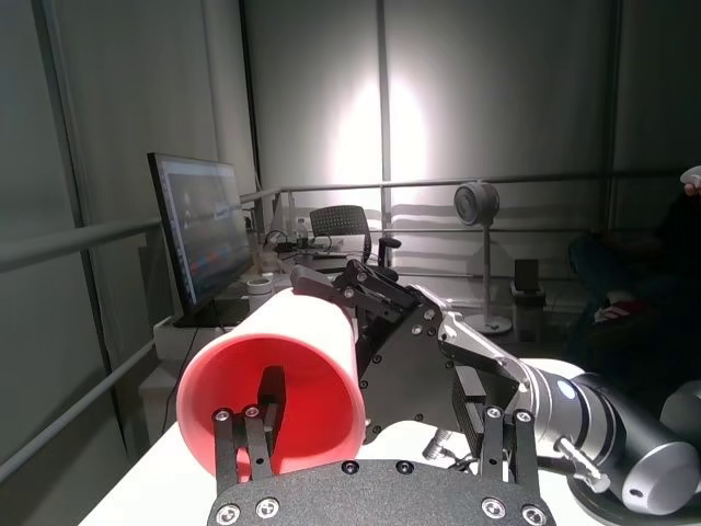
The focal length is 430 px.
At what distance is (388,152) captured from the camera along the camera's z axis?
11.185 ft

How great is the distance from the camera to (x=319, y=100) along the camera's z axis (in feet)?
11.17

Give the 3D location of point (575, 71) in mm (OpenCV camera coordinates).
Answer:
(1624, -1353, 3020)

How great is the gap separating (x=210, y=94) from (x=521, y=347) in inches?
95.68

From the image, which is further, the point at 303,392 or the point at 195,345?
the point at 195,345

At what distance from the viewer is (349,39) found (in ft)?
10.68

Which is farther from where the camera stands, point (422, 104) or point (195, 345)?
point (422, 104)

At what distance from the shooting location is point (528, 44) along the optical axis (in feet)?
9.97

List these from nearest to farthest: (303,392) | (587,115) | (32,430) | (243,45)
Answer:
(303,392)
(32,430)
(587,115)
(243,45)

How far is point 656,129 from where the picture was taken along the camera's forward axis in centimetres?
300.4

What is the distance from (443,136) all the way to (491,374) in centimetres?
329.0

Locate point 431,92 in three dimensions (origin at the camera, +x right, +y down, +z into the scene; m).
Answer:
(0.637, -1.286, 3.241)

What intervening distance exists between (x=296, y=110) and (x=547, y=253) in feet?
7.54

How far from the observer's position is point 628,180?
3123 millimetres

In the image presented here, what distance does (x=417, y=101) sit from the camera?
128.91 inches

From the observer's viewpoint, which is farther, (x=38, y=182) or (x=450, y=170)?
(x=450, y=170)

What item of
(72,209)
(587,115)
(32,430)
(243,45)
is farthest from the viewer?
(243,45)

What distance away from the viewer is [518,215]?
3.34m

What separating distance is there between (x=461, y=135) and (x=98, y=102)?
2613 millimetres

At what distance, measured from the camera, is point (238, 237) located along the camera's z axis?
142.9 cm

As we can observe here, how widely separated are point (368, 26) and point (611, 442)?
350.2 centimetres

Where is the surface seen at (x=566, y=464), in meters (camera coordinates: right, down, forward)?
(0.114, 0.105, 0.221)

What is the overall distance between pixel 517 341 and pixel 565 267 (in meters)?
0.97
